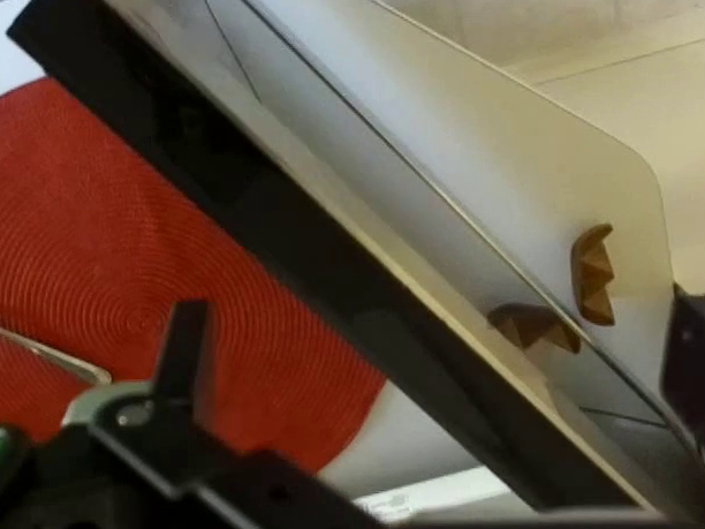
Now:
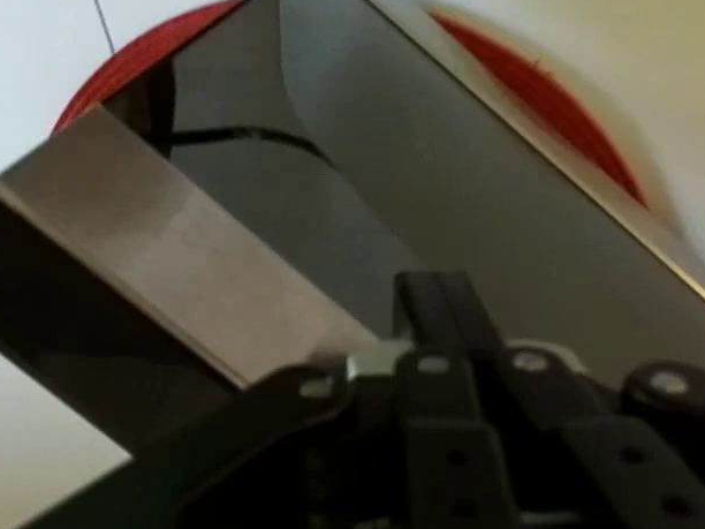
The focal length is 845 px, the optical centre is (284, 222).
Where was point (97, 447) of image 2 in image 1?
out of view
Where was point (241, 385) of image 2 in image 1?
moved
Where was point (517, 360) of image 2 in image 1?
on the gripper
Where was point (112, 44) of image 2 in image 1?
out of view
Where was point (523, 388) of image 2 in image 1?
on the gripper
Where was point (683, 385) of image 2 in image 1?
on the gripper
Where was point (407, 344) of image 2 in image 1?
on the gripper
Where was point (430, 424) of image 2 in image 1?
on the gripper
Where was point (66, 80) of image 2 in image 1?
out of view
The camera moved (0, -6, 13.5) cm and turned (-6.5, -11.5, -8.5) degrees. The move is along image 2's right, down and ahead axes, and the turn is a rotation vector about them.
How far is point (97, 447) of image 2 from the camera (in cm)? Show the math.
Same point in image 1: out of view, so can't triangulate
Estimated depth: about 60.6 cm
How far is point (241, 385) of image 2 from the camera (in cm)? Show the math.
Same point in image 1: it moved, so can't triangulate
Estimated depth: about 15.2 cm
